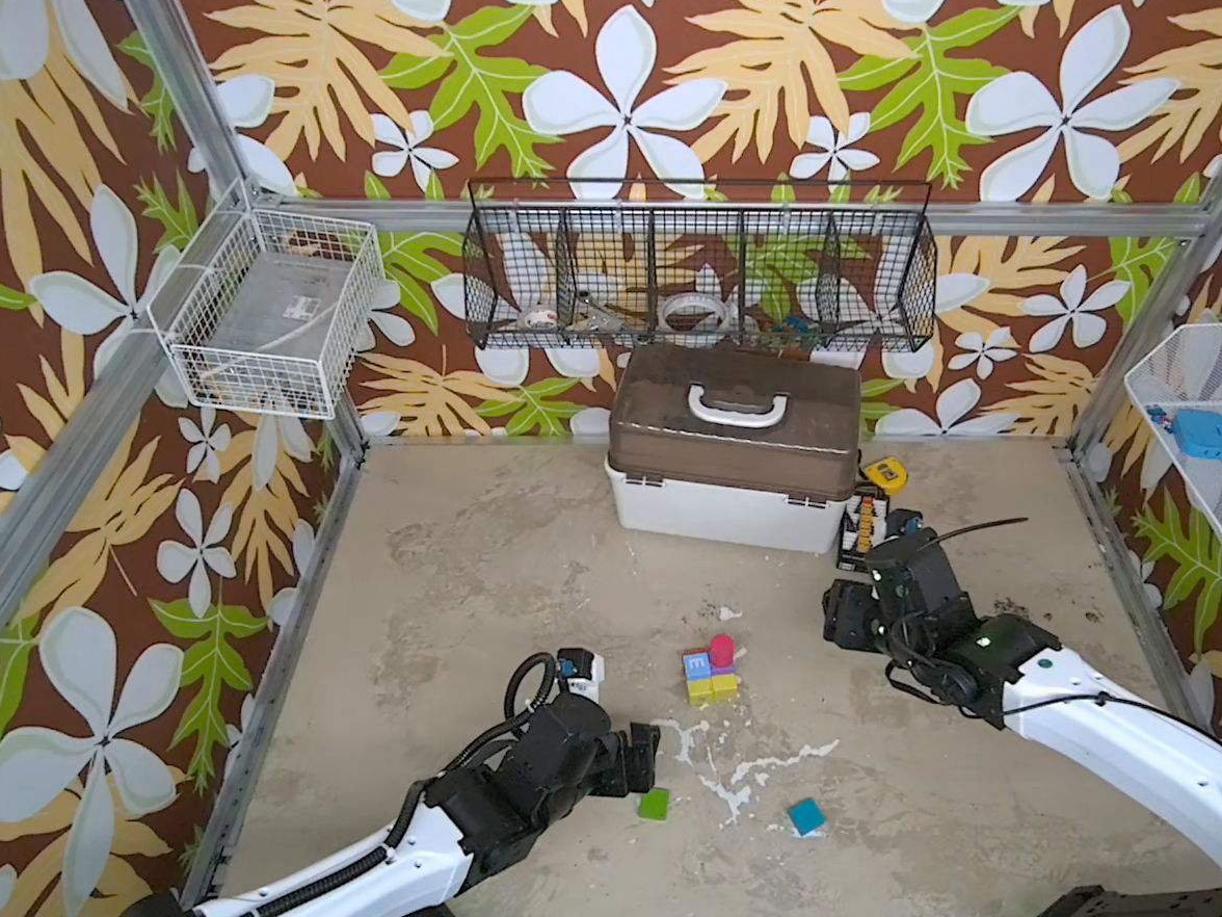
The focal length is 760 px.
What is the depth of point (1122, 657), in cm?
99.3
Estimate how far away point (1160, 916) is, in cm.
55.8
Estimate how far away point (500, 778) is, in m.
0.653
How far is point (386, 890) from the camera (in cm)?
52.0
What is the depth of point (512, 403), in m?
1.222
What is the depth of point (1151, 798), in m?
0.496
